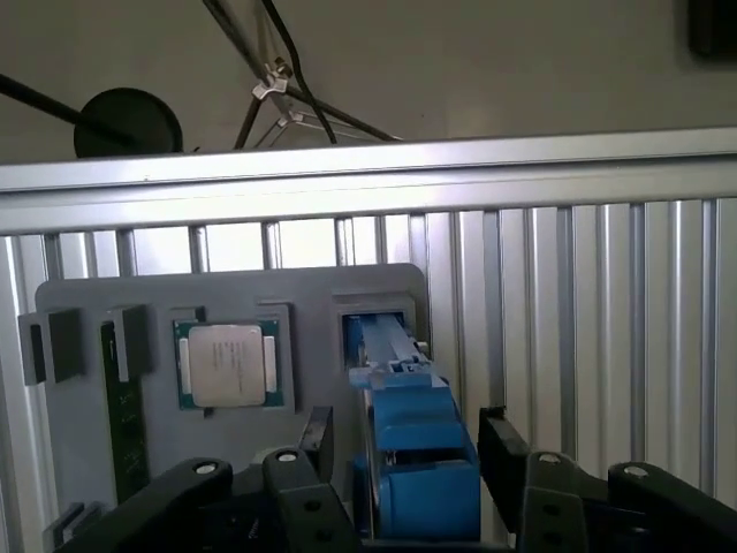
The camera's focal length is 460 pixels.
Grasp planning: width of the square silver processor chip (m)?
0.038 m.
